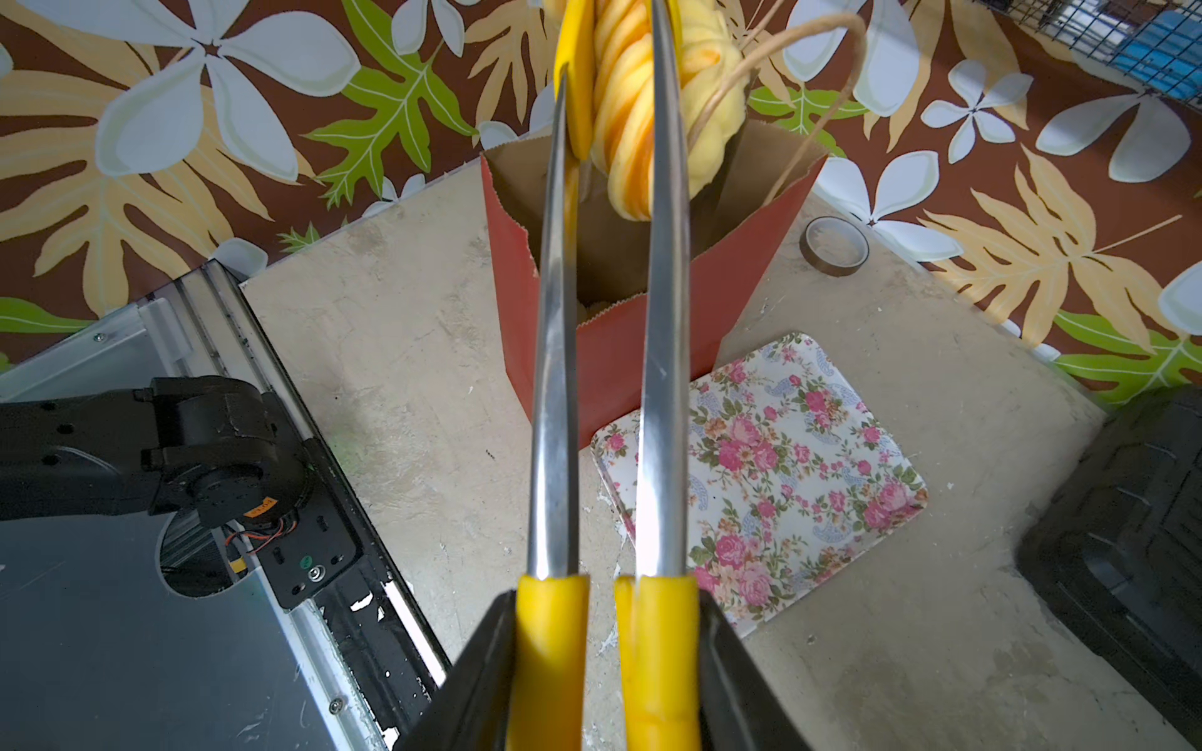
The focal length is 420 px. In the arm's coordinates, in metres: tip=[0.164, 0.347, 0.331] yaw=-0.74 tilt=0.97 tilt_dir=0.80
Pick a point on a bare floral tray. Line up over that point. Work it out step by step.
Bare floral tray: at (780, 468)
Where the gripper would land: (600, 614)
Offset right in the picture ≈ 0.204 m
Offset up in the picture ≈ 0.135 m
Picture right, in the arm's axes = (cos(yaw), sin(yaw)) = (cos(-0.74), sin(-0.74)) = (0.738, -0.674)
Picture up, in the arm's axes = (-sin(yaw), cos(yaw)) = (0.674, 0.738)
Move = offset right × picture right + offset up × picture up = 0.204 × (0.738, -0.674) + 0.135 × (0.674, 0.738) = (0.242, -0.038) m
Goal = tip + move = (0.164, 0.347) + (0.242, -0.038) = (0.406, 0.309) m
Distance to move = √(0.242² + (-0.038)²) = 0.245 m
Lined up already (within 0.02 m)? 0.245 ≥ 0.02, so no
